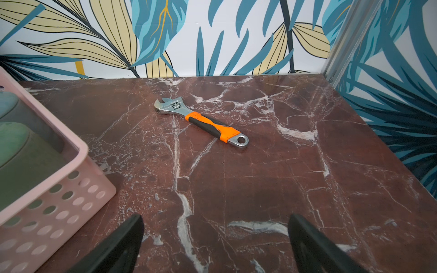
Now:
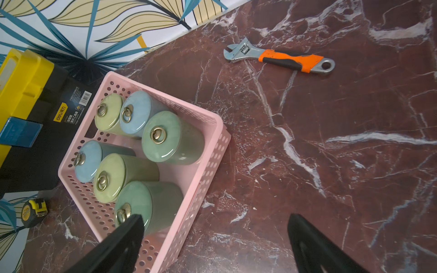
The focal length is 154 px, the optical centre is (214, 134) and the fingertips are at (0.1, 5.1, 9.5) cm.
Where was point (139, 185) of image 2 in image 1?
out of view
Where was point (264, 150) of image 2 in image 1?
[150, 223]
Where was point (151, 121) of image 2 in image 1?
out of view
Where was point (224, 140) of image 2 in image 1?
[94, 192]
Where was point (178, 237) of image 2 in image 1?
out of view
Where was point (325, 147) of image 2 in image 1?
[226, 233]
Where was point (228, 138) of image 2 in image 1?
[106, 192]
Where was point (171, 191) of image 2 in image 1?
out of view
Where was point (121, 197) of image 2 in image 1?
out of view
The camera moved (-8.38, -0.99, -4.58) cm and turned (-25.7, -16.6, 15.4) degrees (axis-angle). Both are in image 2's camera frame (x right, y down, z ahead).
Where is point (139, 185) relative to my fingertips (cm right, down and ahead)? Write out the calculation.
Match in image 1: out of view, so can't triangulate
Depth ~ 24.4 cm
Right of the camera ~ -12.0 cm
Down from the camera ~ 7.6 cm
From the fingertips = (right, down, depth) - fingertips = (-12.0, 7.6, 24.4) - (0.1, 5.1, 9.5) = (-12.1, 2.5, 14.9) cm
Between the fingers? no
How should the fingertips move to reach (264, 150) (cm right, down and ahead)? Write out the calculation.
Match in image 1: (150, 223)
Lens distortion: small
With the camera's turn undone = (150, 223) rotated by (25.7, 16.6, -15.4) degrees = (216, 149)
Shift in x = 216 - 264 = -48 px
Pixels from centre = 216 - 214 = 2 px
Depth = (focal length * move right - pixels from centre * move ahead) / shift = (154 * (-8.38) - 2 * (-4.58)) / (-48) = (-1290.52 - (-9.16)) / (-48) = -1281.36 / (-48) = 26.7 cm
Right of the camera ~ 8.6 cm
Down from the camera ~ 2.6 cm
From the fingertips = (right, down, depth) - fingertips = (8.6, 2.6, 26.7) - (0.1, 5.1, 9.5) = (8.5, -2.5, 17.2) cm
Between the fingers? no
